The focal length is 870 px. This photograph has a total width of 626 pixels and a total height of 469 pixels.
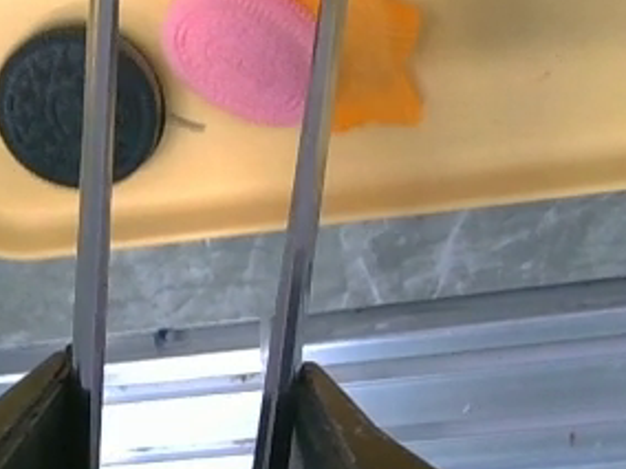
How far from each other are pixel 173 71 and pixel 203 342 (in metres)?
0.095

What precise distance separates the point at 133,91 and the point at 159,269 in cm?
6.6

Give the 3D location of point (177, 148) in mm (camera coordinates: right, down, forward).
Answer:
(-39, -24, 245)

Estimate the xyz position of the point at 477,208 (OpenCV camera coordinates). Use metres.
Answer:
(0.047, -0.007, 0.259)

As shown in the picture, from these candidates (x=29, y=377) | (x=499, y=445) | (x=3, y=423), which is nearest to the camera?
(x=3, y=423)

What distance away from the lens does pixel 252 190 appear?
0.828 feet

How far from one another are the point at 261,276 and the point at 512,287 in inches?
3.06

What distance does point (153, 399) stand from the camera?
0.968 feet

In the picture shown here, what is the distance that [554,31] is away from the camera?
230mm

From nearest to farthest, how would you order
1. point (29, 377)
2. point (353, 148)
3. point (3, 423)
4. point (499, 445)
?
point (3, 423) → point (29, 377) → point (353, 148) → point (499, 445)

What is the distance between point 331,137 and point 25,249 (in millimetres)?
97

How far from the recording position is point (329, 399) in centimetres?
11.9

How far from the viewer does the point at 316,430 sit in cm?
11.0

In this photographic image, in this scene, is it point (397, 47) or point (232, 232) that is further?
point (232, 232)

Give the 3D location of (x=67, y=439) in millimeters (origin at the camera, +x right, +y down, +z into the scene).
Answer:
(-36, 30, 121)

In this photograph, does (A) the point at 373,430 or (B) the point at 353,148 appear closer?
(A) the point at 373,430

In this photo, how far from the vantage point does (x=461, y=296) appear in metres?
0.276

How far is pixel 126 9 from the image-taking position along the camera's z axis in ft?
0.738

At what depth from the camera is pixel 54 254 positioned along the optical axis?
25.3cm

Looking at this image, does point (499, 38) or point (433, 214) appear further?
point (433, 214)

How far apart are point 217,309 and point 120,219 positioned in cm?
4.6

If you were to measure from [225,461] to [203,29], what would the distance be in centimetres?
16.5

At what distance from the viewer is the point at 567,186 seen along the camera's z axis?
245 mm
